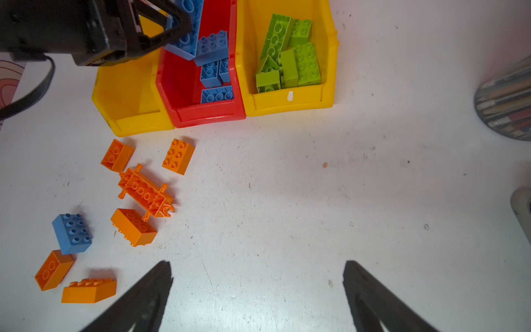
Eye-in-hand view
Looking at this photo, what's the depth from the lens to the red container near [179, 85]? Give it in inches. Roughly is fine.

12

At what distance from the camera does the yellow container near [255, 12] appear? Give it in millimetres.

295

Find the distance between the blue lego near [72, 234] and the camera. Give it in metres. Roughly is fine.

0.31

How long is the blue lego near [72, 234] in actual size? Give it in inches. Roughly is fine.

3

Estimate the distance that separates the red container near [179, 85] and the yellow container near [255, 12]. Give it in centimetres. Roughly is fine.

16

